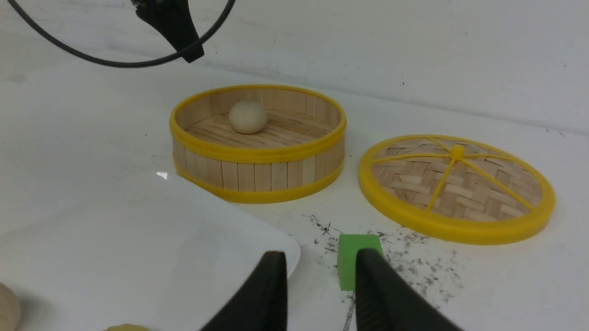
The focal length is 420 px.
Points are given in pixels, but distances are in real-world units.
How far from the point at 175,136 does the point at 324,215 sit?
19.2cm

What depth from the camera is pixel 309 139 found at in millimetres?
547

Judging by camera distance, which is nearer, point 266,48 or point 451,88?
point 451,88

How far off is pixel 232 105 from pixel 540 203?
41.2cm

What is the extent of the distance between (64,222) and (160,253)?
116mm

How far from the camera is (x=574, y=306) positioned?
1.134 feet

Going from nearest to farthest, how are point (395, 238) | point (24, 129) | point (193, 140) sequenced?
point (395, 238)
point (193, 140)
point (24, 129)

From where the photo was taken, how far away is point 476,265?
38.7cm

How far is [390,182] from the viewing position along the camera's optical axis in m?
0.47

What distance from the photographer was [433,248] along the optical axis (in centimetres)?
40.8

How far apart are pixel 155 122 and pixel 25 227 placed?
0.896 ft

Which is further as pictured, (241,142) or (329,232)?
(241,142)

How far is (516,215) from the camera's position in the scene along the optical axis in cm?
42.3

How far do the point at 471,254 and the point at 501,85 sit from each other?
383 millimetres

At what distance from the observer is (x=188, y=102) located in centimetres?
55.4

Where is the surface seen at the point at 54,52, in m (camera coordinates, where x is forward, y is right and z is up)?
(0.995, -0.590, 0.286)

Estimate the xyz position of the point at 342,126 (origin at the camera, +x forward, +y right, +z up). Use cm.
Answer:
(49.2, 4.6, 5.5)

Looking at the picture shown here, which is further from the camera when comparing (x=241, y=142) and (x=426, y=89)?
(x=426, y=89)

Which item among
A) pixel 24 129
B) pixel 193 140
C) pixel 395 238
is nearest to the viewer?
pixel 395 238

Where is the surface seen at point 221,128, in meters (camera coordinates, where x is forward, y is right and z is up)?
(0.567, -0.112, 0.061)

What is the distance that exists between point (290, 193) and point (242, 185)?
5.5 cm

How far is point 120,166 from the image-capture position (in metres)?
0.53

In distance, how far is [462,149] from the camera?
485 millimetres
